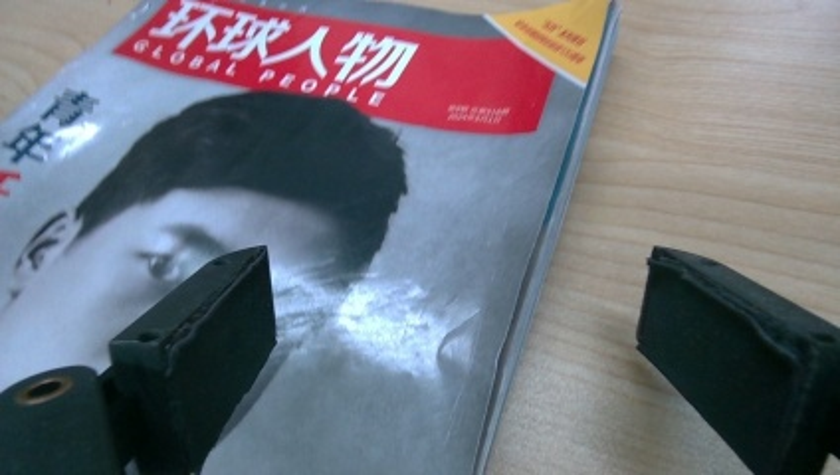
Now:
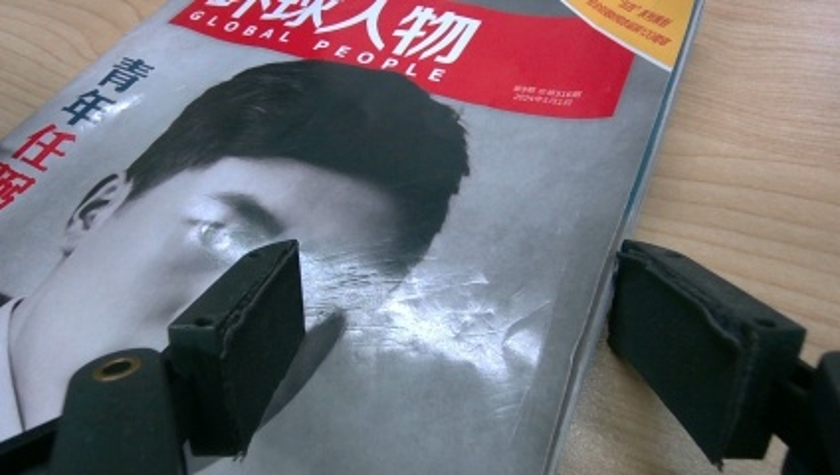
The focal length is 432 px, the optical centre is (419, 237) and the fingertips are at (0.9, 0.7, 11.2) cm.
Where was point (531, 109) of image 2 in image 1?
[464, 128]
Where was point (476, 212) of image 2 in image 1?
[413, 229]
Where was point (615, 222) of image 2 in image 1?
[535, 232]
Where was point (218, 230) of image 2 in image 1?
[167, 261]
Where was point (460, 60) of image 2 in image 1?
[399, 83]
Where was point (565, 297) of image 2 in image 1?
[493, 305]
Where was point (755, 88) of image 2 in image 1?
[670, 95]
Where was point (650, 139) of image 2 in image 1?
[567, 152]
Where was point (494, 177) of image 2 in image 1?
[430, 194]
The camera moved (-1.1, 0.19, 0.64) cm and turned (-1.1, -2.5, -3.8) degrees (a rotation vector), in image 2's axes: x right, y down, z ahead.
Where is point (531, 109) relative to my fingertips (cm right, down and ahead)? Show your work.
Match in image 1: (464, 128)
Lens distortion: small
Corrected for the turn = (464, 128) rotated by (1.1, 2.5, 3.8) degrees = (491, 122)
Parallax in x = 491 - 531 = -40 px
Pixels from centre = 491 - 419 = 72 px
Depth = (focal length * move right - pixels from centre * move ahead) / parallax = (432 * (-1.1) - 72 * 0.64) / (-40) = (-475.2 - 46.08) / (-40) = -521.28 / (-40) = 13.0 cm
Right of the camera = (x - centre x) * depth / focal length = (531 - 419) * 13.0 / 432 = 3.4 cm
Down from the camera = (y - centre y) * depth / focal length = (109 - 237) * 13.0 / 432 = -3.9 cm
From the fingertips = (right, down, depth) - fingertips = (3.4, -3.9, 13.0) - (0.9, 0.7, 11.2) = (2.5, -4.6, 1.8) cm
Between the fingers? no
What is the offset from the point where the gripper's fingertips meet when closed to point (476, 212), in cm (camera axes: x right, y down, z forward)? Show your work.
Match in image 1: (413, 229)
Lens distortion: small
Corrected for the turn = (413, 229) rotated by (1.1, 2.5, 3.8) degrees = (433, 221)
Parallax in x = 433 - 476 = -43 px
Pixels from centre = 433 - 419 = 14 px
Depth = (focal length * move right - pixels from centre * move ahead) / parallax = (432 * (-1.1) - 14 * 0.64) / (-43) = (-475.2 - 8.96) / (-43) = -484.16 / (-43) = 11.3 cm
Right of the camera = (x - centre x) * depth / focal length = (476 - 419) * 11.3 / 432 = 1.5 cm
Down from the camera = (y - centre y) * depth / focal length = (212 - 237) * 11.3 / 432 = -0.7 cm
From the fingertips = (right, down, depth) - fingertips = (1.5, -0.7, 11.3) - (0.9, 0.7, 11.2) = (0.6, -1.4, 0.1) cm
Between the fingers? maybe
